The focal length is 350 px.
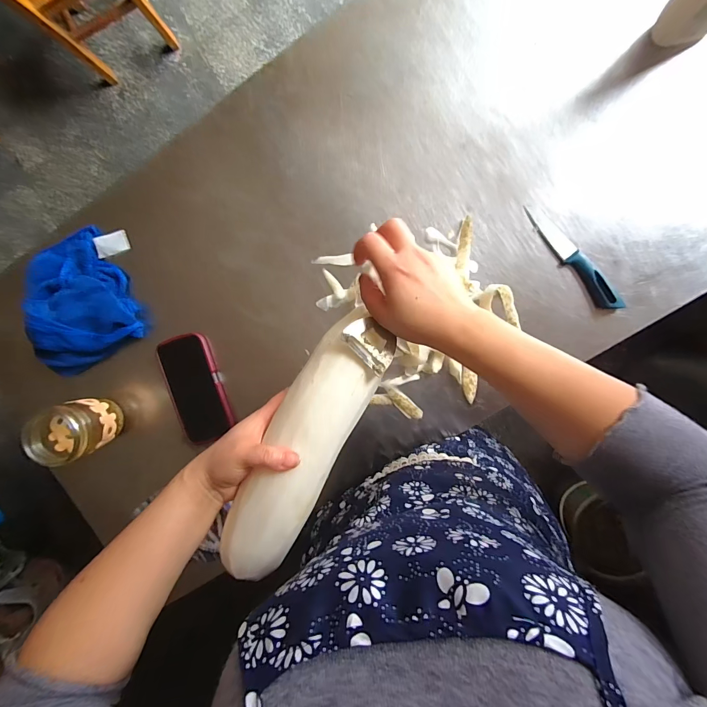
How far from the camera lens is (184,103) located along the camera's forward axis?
1.35 meters

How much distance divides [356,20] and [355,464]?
62.9cm

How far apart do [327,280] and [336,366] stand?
0.751 ft

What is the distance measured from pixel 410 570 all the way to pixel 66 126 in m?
2.03

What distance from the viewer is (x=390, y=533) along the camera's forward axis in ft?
0.80

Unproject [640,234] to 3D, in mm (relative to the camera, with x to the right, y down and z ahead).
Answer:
(392, -162, 483)

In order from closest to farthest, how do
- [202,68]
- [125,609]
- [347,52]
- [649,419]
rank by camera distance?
[649,419]
[125,609]
[347,52]
[202,68]

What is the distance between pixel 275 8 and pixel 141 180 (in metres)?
1.23

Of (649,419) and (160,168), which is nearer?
(649,419)

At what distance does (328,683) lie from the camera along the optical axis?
17.0cm

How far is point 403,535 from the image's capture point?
0.24 meters

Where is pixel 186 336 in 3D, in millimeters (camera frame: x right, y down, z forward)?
(-254, -26, 537)

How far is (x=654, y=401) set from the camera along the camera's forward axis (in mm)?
267

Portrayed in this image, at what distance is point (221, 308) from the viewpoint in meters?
0.59

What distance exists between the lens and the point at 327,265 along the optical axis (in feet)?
1.71

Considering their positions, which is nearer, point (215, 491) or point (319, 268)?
point (215, 491)

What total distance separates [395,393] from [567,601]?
13.88 inches

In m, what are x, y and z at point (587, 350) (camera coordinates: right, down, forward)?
(0.332, -0.004, 0.503)

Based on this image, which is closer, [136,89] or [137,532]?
[137,532]

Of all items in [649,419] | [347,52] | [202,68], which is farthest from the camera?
[202,68]

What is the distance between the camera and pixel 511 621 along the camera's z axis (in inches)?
6.43

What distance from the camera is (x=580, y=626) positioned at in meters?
0.17

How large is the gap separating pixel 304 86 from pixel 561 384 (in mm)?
522
